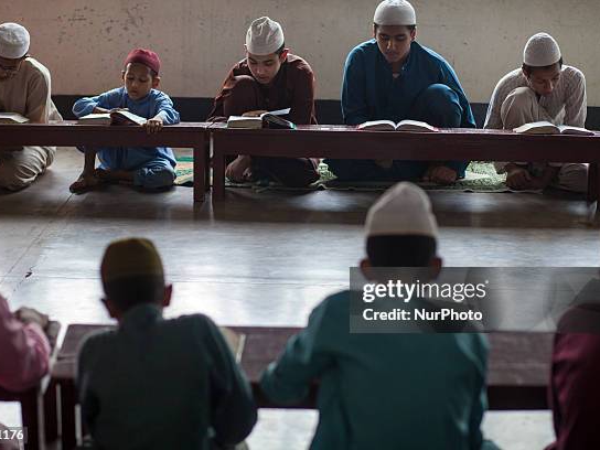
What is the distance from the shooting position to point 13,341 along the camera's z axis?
13.5 ft

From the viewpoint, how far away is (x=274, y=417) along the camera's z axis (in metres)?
5.65

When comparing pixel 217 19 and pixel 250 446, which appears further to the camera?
pixel 217 19

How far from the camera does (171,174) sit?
37.6 ft

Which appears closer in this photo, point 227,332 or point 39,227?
point 227,332

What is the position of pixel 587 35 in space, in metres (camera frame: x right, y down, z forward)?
(2.45, -1.61, 16.03)

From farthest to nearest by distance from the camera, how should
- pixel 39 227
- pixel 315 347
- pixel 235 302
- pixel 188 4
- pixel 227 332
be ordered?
pixel 188 4
pixel 39 227
pixel 235 302
pixel 227 332
pixel 315 347

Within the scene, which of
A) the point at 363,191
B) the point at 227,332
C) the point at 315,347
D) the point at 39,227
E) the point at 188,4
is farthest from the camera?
the point at 188,4

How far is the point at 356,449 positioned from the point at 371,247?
419 millimetres

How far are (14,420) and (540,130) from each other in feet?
18.1

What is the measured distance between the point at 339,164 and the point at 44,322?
7.33 metres

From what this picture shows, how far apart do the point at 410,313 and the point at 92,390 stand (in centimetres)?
69

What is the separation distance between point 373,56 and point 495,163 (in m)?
1.23

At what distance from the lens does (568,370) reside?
157 inches

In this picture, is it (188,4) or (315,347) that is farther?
(188,4)

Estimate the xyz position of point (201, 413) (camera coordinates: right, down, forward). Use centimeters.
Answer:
(-21, 40, 395)

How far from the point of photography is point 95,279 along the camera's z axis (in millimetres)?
7981

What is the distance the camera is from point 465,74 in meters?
16.1

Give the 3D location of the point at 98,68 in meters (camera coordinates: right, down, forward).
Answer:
(-1.74, -1.35, 16.23)

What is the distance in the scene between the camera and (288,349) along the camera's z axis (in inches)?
156

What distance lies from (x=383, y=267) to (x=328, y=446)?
0.39 m

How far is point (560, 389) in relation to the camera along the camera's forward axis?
13.2ft

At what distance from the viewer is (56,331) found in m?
4.68
